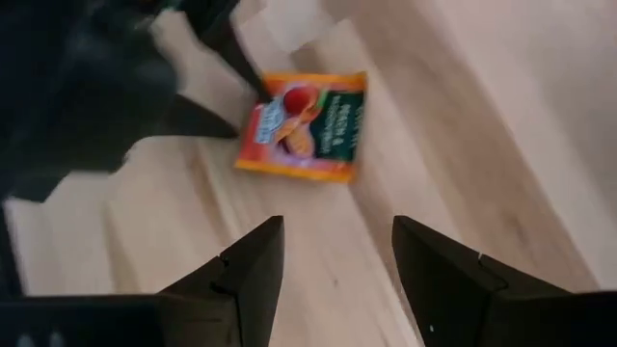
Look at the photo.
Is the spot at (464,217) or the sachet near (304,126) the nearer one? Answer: spot at (464,217)
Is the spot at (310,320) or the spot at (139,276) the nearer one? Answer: spot at (310,320)
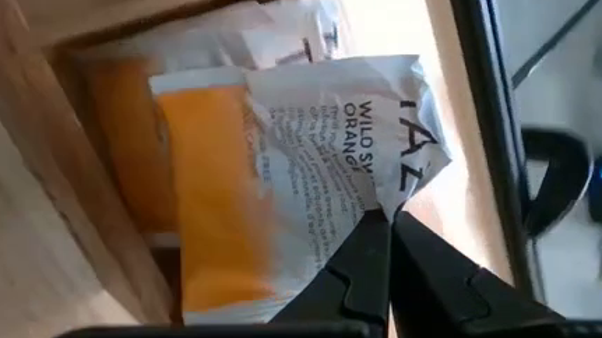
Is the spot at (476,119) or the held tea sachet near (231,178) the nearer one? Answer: held tea sachet near (231,178)
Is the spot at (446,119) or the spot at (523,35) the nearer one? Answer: spot at (446,119)
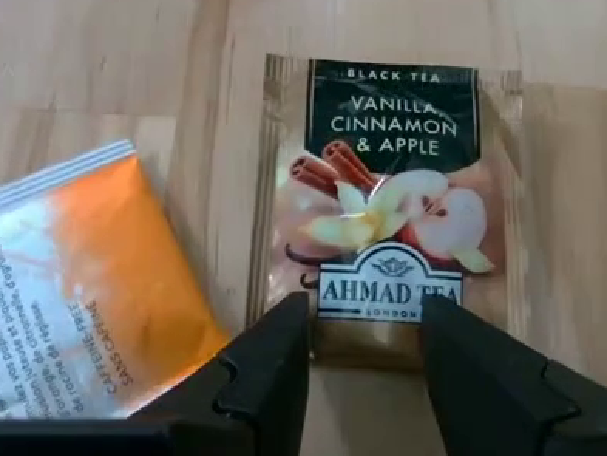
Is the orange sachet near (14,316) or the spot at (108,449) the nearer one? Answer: spot at (108,449)
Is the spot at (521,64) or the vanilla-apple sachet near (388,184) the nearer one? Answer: vanilla-apple sachet near (388,184)
